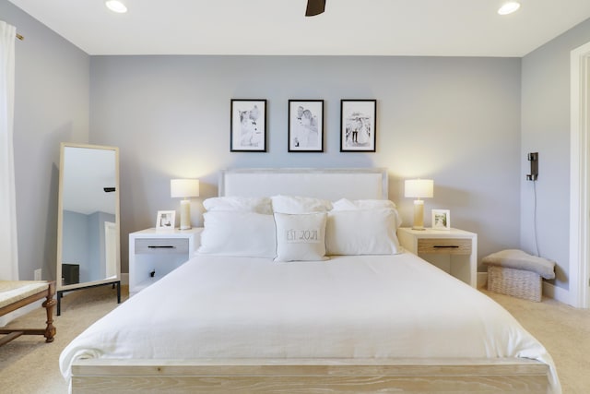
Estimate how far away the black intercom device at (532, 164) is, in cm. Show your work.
Opposite edges: (534, 152), (532, 181)
Physical span ~ 31.2 cm
Span in pixels = sqrt((534 - 532)**2 + (181 - 152)**2) = 29 px
Focal length ~ 300 px
Depth = focal length * physical span / span in pixels = 300 * 31.2 / 29 = 322.8 cm
